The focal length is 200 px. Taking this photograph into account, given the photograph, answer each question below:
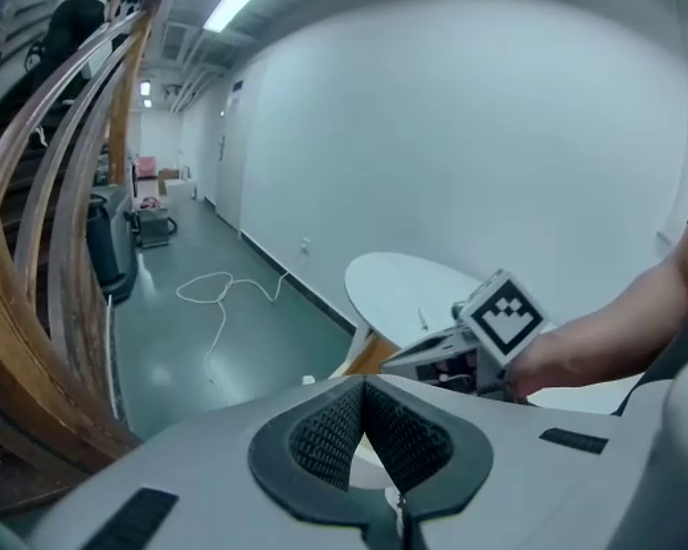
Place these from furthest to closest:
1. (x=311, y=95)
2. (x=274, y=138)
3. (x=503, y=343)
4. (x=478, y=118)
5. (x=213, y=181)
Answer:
(x=213, y=181) > (x=274, y=138) > (x=311, y=95) > (x=478, y=118) > (x=503, y=343)

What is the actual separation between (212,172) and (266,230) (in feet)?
6.99

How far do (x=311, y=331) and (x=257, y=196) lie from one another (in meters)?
1.44

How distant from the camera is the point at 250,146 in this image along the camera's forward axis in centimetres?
179.9

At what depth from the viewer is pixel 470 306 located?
0.16 meters

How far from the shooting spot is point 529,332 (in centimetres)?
13.3

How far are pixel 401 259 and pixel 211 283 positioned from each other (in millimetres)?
1497

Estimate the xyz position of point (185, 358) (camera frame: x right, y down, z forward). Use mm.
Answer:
(-862, 449, 889)

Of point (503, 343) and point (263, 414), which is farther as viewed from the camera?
point (503, 343)

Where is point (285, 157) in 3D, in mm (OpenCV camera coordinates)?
(-481, -940, 1456)

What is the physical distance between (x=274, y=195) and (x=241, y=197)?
772 mm

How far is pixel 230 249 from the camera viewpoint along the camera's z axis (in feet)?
6.57

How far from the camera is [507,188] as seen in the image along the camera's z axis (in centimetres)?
61.0

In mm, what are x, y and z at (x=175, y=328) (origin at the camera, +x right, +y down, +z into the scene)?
(-1044, 324, 1019)

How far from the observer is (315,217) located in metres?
1.36

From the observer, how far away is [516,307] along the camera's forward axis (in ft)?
0.46

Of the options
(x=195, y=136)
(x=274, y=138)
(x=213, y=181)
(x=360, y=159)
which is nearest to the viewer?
(x=360, y=159)

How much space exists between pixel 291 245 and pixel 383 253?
1.08 meters

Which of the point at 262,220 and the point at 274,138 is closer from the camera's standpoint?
the point at 274,138

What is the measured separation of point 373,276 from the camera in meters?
0.54

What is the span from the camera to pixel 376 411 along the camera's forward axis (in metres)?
0.09

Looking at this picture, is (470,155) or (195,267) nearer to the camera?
(470,155)

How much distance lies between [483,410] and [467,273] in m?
0.89
